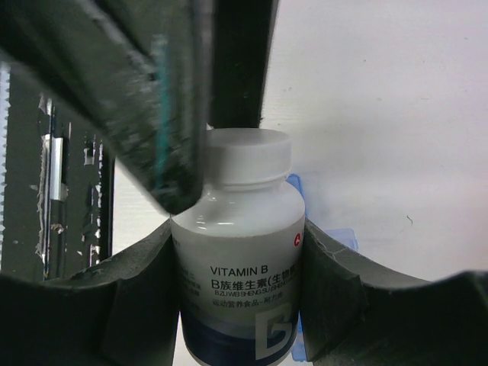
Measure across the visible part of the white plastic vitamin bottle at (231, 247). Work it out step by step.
True size ~ 4.3 cm
Endpoints: (175, 247), (300, 247)
Size in pixels = 300 - 175 = 125 px
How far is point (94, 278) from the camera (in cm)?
7.0
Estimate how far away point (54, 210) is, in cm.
32.2
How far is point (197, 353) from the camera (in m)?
0.110
